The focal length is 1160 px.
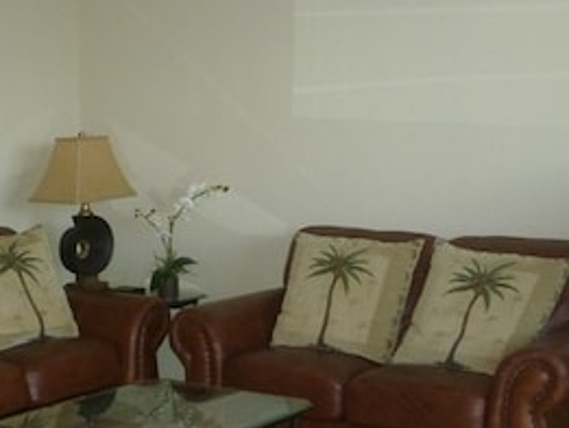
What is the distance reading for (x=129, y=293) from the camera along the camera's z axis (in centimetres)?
492

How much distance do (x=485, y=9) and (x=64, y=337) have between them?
6.84 ft

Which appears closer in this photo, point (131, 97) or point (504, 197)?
point (504, 197)

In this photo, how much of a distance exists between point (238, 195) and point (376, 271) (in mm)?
1032

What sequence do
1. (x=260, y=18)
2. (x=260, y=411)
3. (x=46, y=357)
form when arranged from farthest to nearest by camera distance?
1. (x=260, y=18)
2. (x=46, y=357)
3. (x=260, y=411)

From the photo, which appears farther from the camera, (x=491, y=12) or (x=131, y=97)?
(x=131, y=97)

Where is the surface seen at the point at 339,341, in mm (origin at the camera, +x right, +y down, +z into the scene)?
(207, 487, 4417)

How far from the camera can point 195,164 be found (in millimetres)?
5417

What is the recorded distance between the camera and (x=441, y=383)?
3.90 meters

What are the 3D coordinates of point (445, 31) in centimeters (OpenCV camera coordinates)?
(64, -72, 474)

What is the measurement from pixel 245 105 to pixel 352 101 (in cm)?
54

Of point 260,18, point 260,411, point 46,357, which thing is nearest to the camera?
point 260,411

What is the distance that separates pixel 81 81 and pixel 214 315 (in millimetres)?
1811

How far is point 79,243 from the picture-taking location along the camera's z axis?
5.14 meters

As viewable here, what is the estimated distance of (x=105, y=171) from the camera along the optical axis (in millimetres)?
5078

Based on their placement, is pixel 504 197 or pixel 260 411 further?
pixel 504 197

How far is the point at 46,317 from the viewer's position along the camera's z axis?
4555 mm

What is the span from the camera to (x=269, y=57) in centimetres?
518

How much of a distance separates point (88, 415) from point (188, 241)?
6.50ft

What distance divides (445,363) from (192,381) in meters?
0.94

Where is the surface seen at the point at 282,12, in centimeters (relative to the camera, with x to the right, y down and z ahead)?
(-1, -86, 512)

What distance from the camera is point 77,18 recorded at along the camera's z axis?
5.69m

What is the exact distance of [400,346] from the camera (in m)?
4.34
